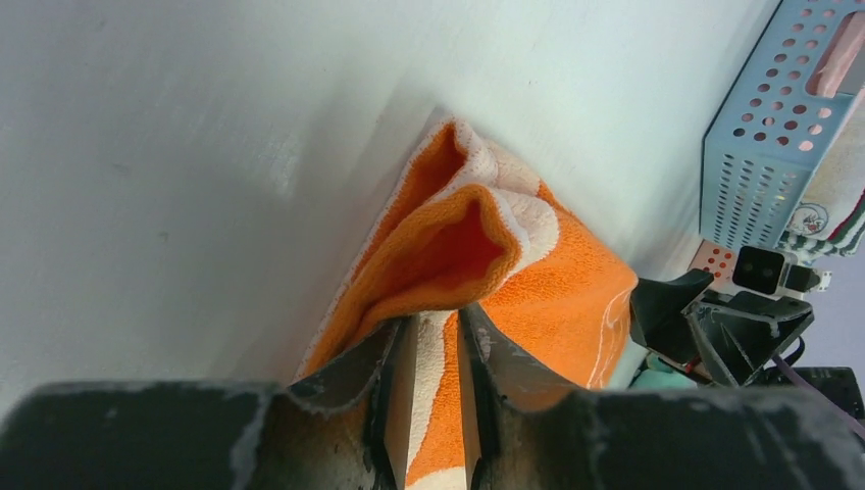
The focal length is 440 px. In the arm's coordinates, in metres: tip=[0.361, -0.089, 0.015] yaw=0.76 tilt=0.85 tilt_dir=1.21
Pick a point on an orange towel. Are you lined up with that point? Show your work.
Orange towel: pixel (475, 239)
Where the gripper would land if lowered straight down: (414, 289)
Gap right in the image ≈ 0.006 m
Gap up in the image ≈ 0.028 m
Image right, in the arm's axes = (cos(yaw), sin(yaw)) = (cos(0.76), sin(0.76)) = (0.725, 0.689)
Image up, in the arm's axes = (-sin(yaw), cos(yaw)) = (-0.689, 0.725)
Move = gap right × image right + gap up × image up = 0.006 × (0.725, 0.689) + 0.028 × (-0.689, 0.725) = (-0.015, 0.024) m
New position = tip + move = (0.361, -0.089) + (-0.015, 0.024) = (0.346, -0.065) m
Distance to move = √((-0.015)² + 0.024²) = 0.028 m
Lined up (within 0.02 m)? 0.028 ≥ 0.02, so no
